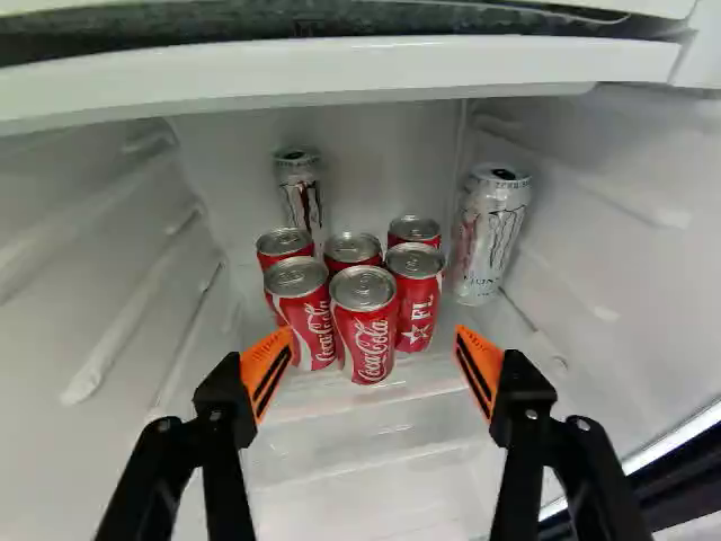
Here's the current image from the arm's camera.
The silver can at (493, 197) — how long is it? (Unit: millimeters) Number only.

157

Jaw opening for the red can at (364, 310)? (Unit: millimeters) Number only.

46

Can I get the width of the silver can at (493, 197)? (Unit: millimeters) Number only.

61

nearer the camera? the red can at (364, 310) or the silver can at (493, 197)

red can

